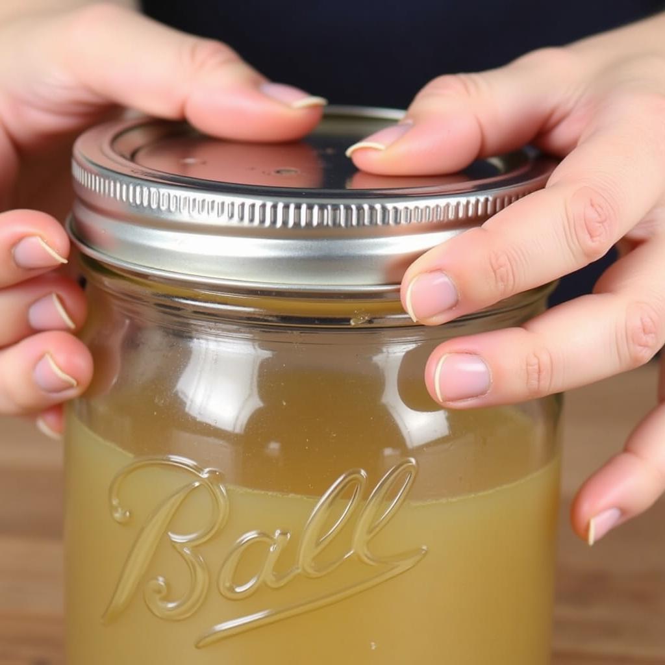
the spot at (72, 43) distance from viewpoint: 35.6 cm
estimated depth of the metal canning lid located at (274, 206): 28.4 cm
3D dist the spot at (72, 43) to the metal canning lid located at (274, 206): 9.7 cm
